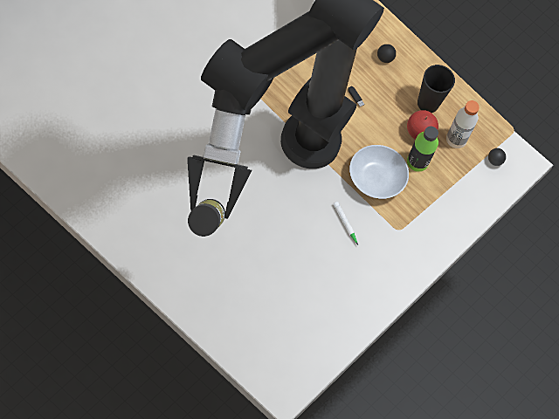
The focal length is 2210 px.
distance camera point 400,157 Point 400,157 sits about 4.83 m away.
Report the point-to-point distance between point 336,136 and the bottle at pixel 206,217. Straight line: 0.65 m.
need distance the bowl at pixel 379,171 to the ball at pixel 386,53 Roughly 0.28 m in a straight line.
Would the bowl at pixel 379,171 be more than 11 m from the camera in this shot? no
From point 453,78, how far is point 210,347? Around 0.82 m.
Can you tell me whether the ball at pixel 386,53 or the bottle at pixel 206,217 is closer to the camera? It looks like the bottle is nearer.
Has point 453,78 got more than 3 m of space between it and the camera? yes
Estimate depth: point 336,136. Point 336,136 sits about 4.83 m away.
